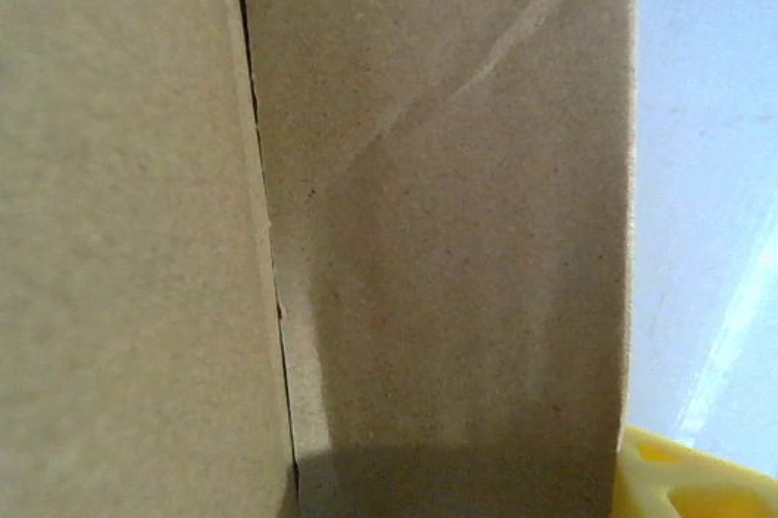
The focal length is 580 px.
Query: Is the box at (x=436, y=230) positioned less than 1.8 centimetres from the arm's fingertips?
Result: no
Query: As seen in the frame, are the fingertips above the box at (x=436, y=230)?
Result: no
